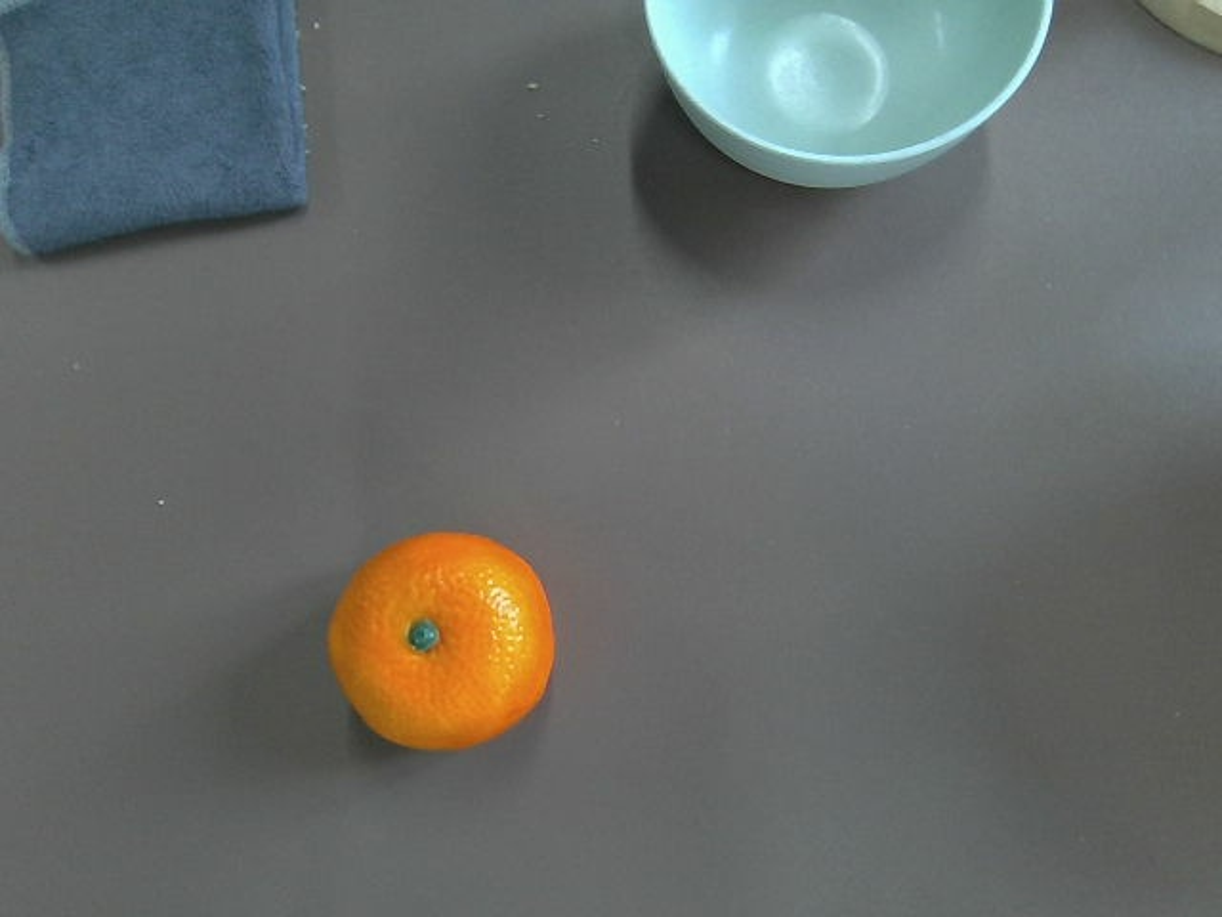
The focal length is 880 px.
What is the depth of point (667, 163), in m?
0.35
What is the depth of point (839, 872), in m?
0.30
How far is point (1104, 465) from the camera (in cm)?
31.7
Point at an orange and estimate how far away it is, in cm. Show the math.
Pixel: (440, 639)
Edges: (329, 640), (552, 640)
Size in pixels = 552 - 329 = 223 px
Physical size ≈ 7.0 cm
Depth = focal length · physical size / size in pixels = 880 · 7.0 / 223 = 27.6 cm
